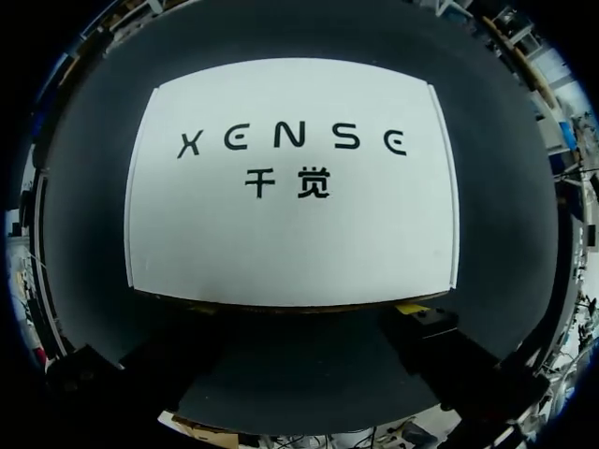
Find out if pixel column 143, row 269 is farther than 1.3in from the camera Yep.
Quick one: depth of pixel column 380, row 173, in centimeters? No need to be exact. 9cm.
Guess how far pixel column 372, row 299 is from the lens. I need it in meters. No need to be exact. 0.09m.
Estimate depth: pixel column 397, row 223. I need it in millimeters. 88mm.
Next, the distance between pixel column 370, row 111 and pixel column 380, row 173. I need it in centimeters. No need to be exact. 4cm.
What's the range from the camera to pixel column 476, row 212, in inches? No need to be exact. 5in.
